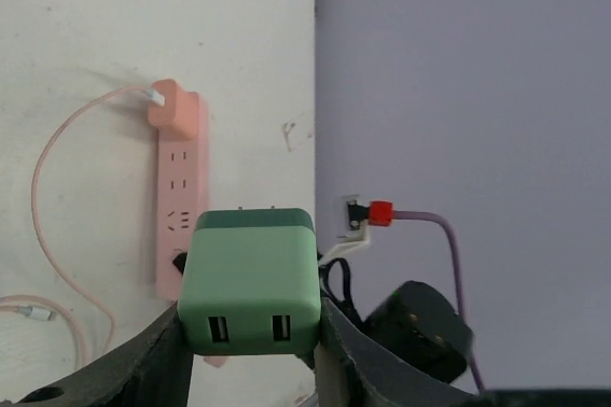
[request] Jaw opening for the green USB charger plug?
[reply] About 0.040 meters.
[request] Which one's nearer, the green USB charger plug or the pink power strip?
[reply] The green USB charger plug.
[request] How far do you reckon the green USB charger plug at [251, 267] is from the pink power strip at [182, 186]?
[reply] About 0.293 meters.
